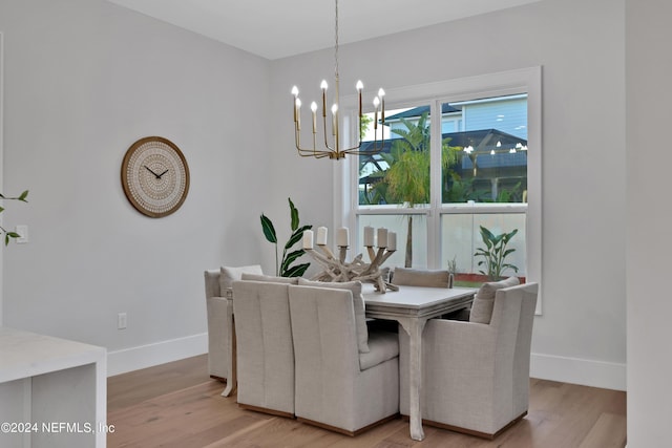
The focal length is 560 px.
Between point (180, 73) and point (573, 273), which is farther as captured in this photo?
point (180, 73)

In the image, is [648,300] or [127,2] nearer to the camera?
[648,300]

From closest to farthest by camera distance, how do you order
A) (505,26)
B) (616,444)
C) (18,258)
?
(616,444) → (18,258) → (505,26)

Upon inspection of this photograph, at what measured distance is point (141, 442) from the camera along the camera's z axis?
296cm

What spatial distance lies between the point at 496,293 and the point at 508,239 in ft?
5.17

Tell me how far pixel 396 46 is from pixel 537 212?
189 centimetres

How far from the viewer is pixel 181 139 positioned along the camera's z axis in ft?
15.9

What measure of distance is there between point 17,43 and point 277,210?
274 cm

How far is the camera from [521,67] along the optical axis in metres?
4.30

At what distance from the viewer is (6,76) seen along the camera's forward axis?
3.64 m

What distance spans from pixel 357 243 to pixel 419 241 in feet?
2.07

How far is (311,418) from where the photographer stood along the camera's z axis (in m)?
3.17

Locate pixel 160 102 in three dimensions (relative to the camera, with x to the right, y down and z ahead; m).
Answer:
(-1.45, -1.00, 4.65)

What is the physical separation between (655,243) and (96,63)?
380cm

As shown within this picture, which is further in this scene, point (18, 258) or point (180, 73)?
point (180, 73)

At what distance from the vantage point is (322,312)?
3.04 m

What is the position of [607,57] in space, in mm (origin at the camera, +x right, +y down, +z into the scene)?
(1901, -1169, 3955)

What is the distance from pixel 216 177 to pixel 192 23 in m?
1.34

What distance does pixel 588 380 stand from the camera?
13.2 ft

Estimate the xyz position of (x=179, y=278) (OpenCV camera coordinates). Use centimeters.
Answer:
(-134, 46, 481)

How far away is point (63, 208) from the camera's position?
155 inches

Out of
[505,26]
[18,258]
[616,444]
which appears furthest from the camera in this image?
[505,26]

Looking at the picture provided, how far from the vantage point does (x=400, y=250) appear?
501cm
